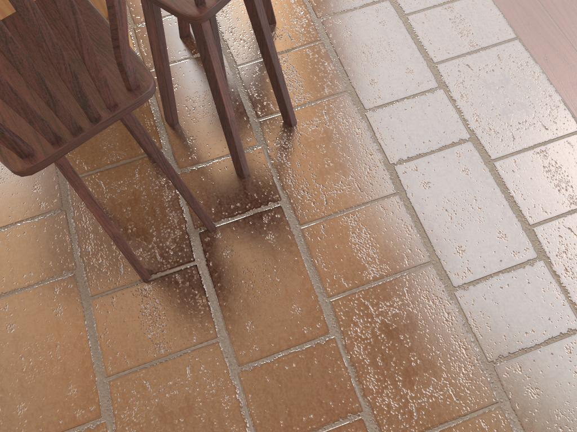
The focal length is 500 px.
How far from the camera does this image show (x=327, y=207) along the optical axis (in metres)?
1.94

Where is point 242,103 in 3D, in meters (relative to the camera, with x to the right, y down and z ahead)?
(-0.20, -0.49, 2.15)

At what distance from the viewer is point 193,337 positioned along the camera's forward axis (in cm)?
177

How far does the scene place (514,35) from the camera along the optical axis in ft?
7.36

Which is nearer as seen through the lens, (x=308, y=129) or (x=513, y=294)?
(x=513, y=294)

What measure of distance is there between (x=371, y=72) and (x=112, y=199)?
48.1 inches

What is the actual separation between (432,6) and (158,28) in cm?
137

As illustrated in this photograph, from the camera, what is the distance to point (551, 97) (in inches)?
83.1

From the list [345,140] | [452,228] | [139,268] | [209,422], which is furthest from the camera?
[345,140]

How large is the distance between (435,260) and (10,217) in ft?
5.42

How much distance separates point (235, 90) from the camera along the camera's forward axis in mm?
2174

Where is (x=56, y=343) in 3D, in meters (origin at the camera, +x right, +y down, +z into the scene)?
(-0.82, 0.45, 1.77)

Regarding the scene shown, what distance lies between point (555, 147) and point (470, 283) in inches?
27.5

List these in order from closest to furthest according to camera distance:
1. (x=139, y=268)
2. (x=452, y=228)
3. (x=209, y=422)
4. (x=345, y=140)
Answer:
(x=209, y=422), (x=139, y=268), (x=452, y=228), (x=345, y=140)

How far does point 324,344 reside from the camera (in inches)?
68.6

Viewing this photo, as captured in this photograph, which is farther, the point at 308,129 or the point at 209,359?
the point at 308,129

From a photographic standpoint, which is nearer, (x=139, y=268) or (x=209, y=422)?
(x=209, y=422)

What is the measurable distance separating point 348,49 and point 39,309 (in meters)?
1.66

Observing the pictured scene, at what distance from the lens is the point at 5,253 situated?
75.3 inches

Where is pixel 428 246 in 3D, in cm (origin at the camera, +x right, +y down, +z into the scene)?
(52, 11, 187)

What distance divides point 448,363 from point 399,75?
1.21 meters

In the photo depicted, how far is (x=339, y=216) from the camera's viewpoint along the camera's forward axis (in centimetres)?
193

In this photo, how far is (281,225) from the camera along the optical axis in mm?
1921
